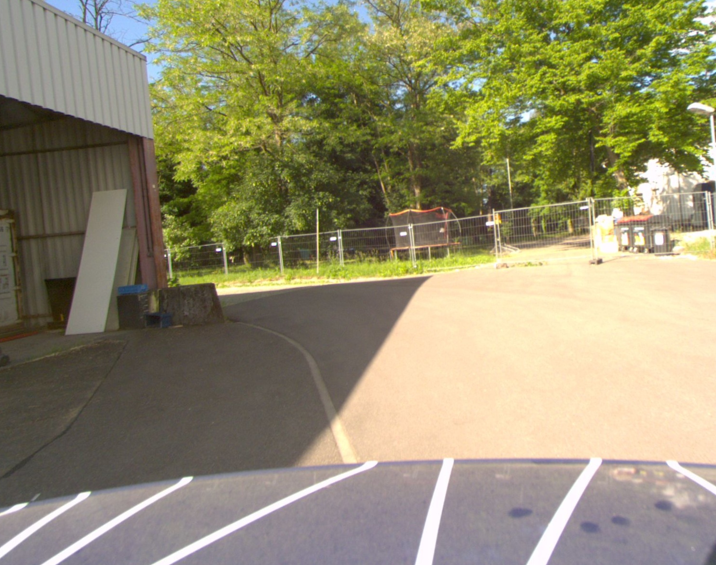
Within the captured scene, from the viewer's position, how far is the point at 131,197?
1011 cm

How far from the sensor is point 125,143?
9.96m

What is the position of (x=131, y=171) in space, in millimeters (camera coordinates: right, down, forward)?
(-4480, -2355, 10113)

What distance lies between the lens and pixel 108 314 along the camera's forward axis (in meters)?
9.83

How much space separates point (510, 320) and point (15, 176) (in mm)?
10835

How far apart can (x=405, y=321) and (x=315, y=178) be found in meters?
13.7

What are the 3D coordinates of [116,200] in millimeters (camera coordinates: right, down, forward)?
(-4844, -1790, 10361)

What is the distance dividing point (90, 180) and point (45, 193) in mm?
1010

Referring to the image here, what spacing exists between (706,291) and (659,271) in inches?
126

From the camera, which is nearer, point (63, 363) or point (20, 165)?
point (63, 363)

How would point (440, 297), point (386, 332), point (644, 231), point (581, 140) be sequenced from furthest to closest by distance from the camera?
point (581, 140) → point (644, 231) → point (440, 297) → point (386, 332)

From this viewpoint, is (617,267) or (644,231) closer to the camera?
(617,267)

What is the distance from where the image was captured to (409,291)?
12046 mm

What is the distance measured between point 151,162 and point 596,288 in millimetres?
9719

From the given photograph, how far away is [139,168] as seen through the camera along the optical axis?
10.1 meters

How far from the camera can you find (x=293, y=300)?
534 inches

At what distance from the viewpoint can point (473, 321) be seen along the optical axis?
23.9ft

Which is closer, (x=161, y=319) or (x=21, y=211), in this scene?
(x=161, y=319)

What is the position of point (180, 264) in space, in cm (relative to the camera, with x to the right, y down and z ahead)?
(-1724, -216, 5012)

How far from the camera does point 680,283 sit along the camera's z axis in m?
7.79

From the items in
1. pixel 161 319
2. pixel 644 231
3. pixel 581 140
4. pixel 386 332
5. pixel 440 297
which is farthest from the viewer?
pixel 581 140

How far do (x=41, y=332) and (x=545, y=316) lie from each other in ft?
34.8

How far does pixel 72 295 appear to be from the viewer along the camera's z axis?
1009 cm
